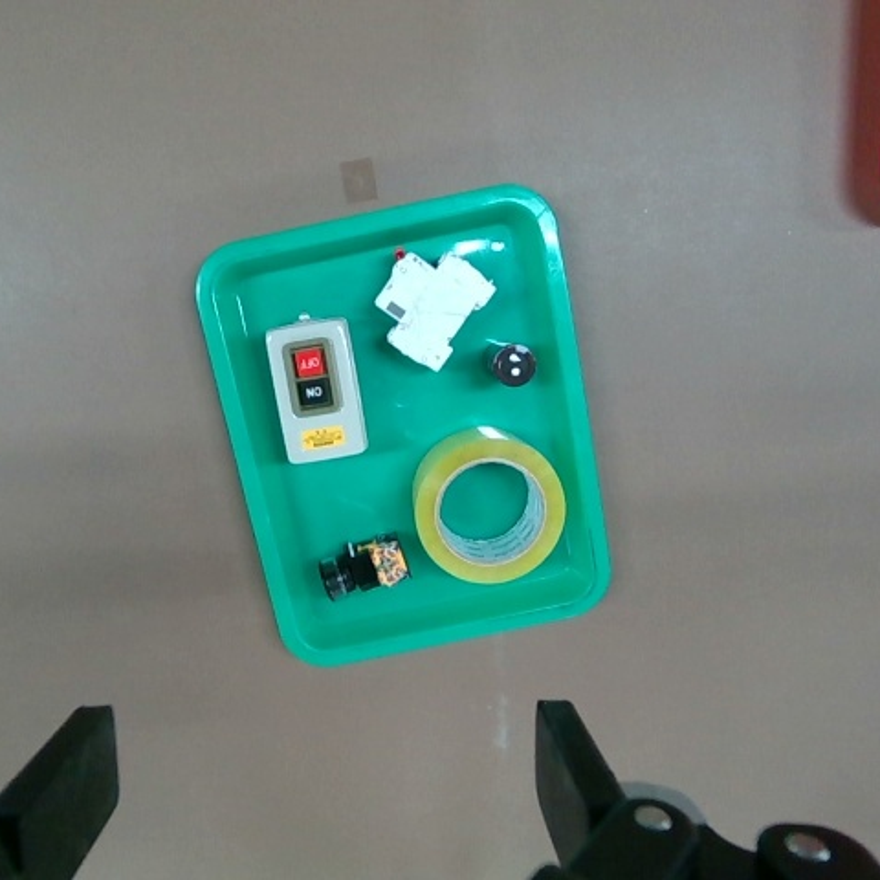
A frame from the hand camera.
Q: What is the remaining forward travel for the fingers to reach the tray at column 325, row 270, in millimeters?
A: 383 mm ahead.
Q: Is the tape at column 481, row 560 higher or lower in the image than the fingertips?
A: The tape at column 481, row 560 is higher in the image.
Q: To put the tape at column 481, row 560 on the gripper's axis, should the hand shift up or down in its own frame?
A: It's down.
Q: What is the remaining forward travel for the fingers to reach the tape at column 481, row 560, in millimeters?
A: 369 mm ahead.
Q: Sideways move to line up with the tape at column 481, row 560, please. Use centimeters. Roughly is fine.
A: Estimate: 9 cm right.
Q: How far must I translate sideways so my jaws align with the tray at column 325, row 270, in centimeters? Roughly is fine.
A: Around 3 cm left.
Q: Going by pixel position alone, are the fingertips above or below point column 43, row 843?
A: In the picture, the fingertips are above point column 43, row 843.
